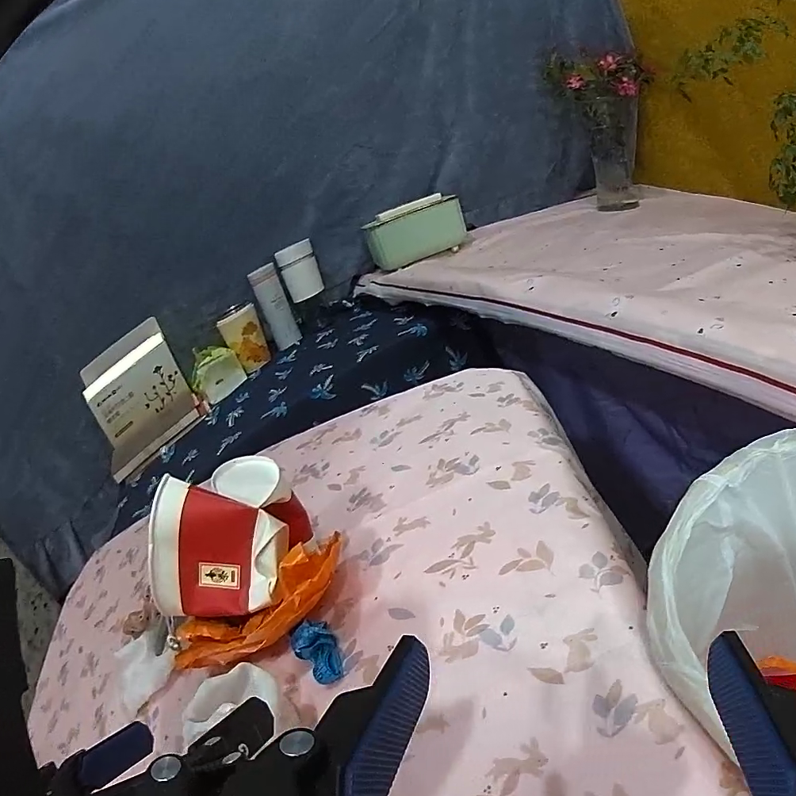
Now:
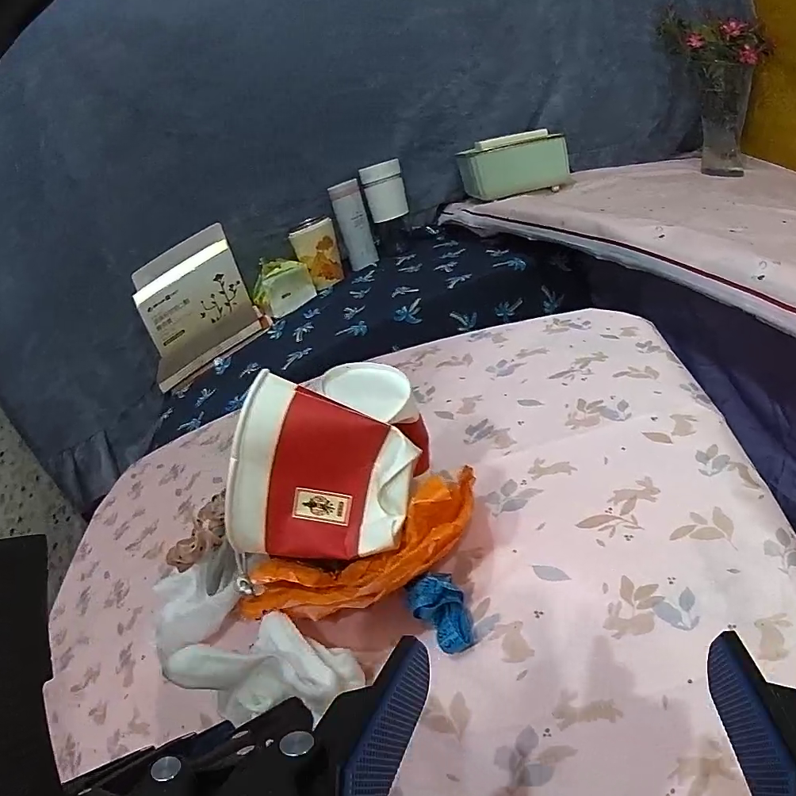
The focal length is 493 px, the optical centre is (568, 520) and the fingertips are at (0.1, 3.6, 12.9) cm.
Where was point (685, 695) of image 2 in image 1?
[501, 706]
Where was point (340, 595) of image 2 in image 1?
[238, 643]
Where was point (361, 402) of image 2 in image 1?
[242, 490]
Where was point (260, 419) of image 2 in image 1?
[165, 513]
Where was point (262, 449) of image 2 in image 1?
[169, 536]
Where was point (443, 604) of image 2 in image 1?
[317, 645]
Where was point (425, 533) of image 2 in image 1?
[292, 590]
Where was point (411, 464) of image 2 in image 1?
[278, 537]
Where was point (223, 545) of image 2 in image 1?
[160, 612]
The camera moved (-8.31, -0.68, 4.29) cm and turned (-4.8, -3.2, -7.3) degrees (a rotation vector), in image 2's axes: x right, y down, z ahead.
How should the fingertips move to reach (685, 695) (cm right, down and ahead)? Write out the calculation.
Same point in image 1: (501, 706)
Lens distortion: too large to triangulate
Estimated depth ≈ 20.3 cm
Right of the camera ≈ 5.1 cm
Down from the camera ≈ 7.7 cm
Offset = (right, down, depth) - fingertips = (5.1, 7.7, 20.3) - (0.1, 3.6, 12.9) = (5.0, 4.1, 7.4) cm
Between the fingers? no
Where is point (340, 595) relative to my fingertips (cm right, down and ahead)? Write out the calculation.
Same point in image 1: (238, 643)
Lens distortion: too large to triangulate
Estimated depth ≈ 21.5 cm
Right of the camera ≈ -10.9 cm
Down from the camera ≈ 3.5 cm
Offset = (right, down, depth) - fingertips = (-10.9, 3.5, 21.5) - (0.1, 3.6, 12.9) = (-11.0, -0.1, 8.6) cm
Between the fingers? no
